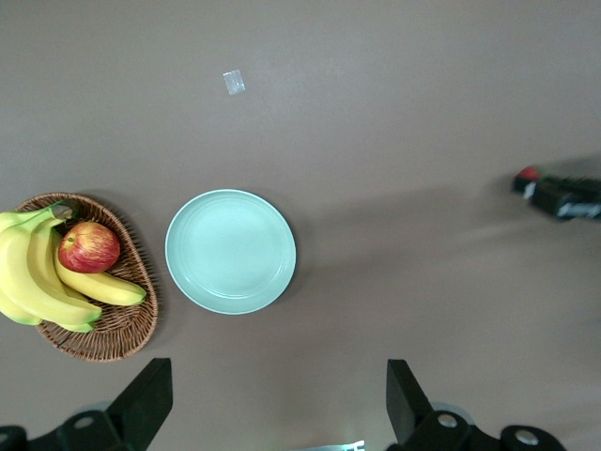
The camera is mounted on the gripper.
depth from camera for the spot at pixel x=148, y=27
Use a full sentence.
The distance between the camera and the spot at pixel x=148, y=27 comes out to 49.9 centimeters.

Does the spot at pixel x=307, y=76 lie farther from the camera than the spot at pixel x=318, y=290? Yes or no?
no

Which is nearest the camera out of the spot at pixel x=525, y=57 and the spot at pixel x=449, y=304? Use a full sentence.
The spot at pixel x=525, y=57 and the spot at pixel x=449, y=304 differ in depth, and the closer of them is the spot at pixel x=525, y=57.

